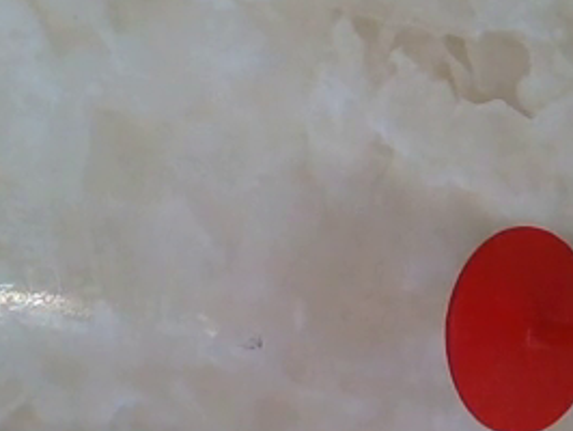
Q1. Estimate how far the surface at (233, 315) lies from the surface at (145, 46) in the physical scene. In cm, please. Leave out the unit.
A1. 7.4

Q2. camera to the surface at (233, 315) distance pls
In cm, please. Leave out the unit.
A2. 23.9

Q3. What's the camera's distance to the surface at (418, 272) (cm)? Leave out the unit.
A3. 27.3

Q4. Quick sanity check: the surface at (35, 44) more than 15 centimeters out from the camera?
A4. yep

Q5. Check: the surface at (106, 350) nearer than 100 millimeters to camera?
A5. nope

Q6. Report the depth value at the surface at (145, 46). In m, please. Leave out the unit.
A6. 0.231

